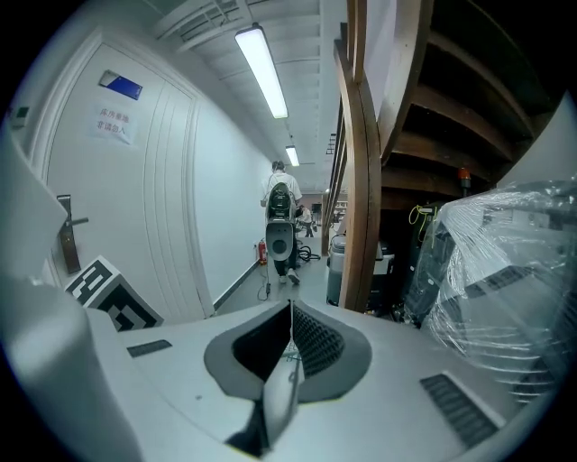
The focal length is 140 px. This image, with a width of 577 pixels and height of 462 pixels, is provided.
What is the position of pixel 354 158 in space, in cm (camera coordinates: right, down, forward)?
(39.1, -45.9, 73.0)

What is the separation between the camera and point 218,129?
4.563ft

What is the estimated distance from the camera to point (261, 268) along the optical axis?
269.3 cm

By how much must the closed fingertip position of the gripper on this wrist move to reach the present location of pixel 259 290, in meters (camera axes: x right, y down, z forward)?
(-0.475, 0.809, 1.829)

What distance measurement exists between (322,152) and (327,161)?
83.5cm

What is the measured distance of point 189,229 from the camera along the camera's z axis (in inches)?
43.99

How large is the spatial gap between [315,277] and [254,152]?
2.715 meters

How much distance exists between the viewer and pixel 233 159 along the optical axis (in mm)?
1835

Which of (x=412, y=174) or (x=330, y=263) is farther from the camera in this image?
(x=330, y=263)

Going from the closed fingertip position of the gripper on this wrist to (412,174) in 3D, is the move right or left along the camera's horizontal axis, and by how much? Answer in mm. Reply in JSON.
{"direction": "right", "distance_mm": 1001}

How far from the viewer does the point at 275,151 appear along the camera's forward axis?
3.796 metres

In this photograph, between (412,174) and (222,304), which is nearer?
(412,174)

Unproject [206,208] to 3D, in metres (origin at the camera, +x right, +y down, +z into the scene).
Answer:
(-0.953, -0.273, 1.385)

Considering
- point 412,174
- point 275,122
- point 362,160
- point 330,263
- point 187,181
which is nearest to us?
point 362,160

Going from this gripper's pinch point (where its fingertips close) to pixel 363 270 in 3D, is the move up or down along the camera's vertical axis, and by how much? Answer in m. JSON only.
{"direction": "down", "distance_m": 0.197}

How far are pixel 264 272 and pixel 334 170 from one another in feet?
7.017

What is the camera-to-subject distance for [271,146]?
11.466ft

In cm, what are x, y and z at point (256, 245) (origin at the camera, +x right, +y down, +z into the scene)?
(-72.6, 27.1, 279.1)

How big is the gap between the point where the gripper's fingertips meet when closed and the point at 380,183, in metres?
0.916

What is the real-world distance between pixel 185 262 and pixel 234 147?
176.9 cm

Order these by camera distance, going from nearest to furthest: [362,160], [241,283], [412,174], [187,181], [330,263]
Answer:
1. [362,160]
2. [412,174]
3. [187,181]
4. [330,263]
5. [241,283]

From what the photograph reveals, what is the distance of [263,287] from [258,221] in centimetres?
143.1

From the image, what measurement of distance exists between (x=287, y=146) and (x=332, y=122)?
3.758ft

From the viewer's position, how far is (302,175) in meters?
4.583

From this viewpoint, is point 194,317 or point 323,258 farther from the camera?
point 323,258

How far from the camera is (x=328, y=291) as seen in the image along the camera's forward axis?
1.467 metres

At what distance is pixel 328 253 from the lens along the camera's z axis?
3.306 m
